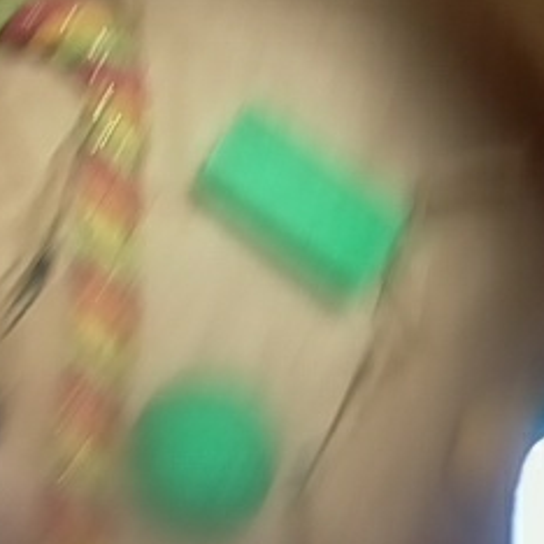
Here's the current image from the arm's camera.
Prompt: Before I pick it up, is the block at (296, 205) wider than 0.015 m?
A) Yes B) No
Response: A

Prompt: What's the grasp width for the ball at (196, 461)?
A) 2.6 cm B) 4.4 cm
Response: B

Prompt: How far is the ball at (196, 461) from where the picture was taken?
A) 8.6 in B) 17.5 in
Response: A

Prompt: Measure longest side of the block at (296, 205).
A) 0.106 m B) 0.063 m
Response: B

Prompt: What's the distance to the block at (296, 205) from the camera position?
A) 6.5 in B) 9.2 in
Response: B

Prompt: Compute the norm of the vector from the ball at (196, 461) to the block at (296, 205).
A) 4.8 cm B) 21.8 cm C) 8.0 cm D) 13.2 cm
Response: C

